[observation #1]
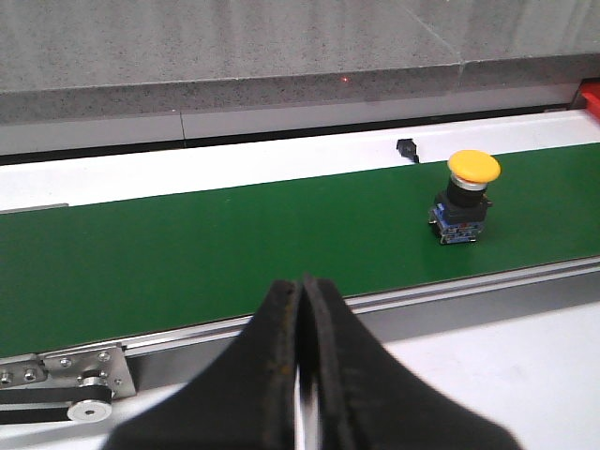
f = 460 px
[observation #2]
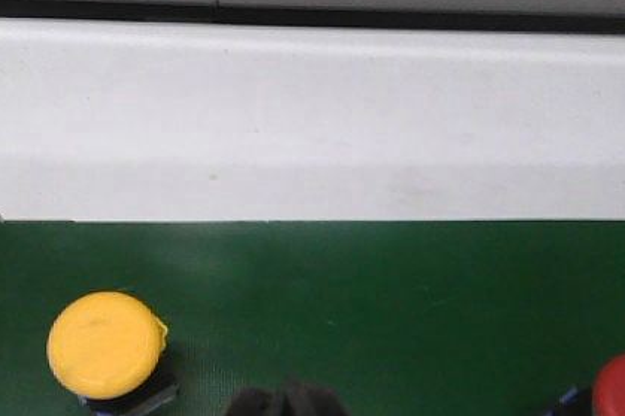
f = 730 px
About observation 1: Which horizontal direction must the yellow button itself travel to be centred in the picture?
left

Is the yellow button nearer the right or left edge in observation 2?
left

